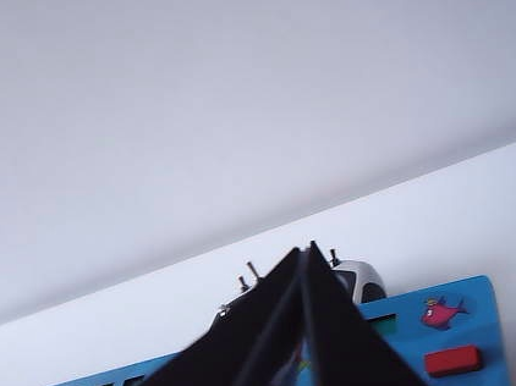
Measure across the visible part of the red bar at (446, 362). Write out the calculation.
Actual size ≈ 3.4 cm
Endpoints: (425, 366), (481, 356)
Apparent size = sqrt((481 - 425)^2 + (366 - 356)^2) = 57 px
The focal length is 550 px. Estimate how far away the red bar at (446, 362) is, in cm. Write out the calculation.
Distance = focal length * actual size / apparent size = 550 * 3.4 / 57 = 32.8 cm
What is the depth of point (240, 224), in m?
0.777
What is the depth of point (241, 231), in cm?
78.5
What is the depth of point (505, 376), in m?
0.314
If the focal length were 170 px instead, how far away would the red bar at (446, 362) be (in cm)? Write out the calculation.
Distance = focal length * actual size / apparent size = 170 * 3.4 / 57 = 10.1 cm
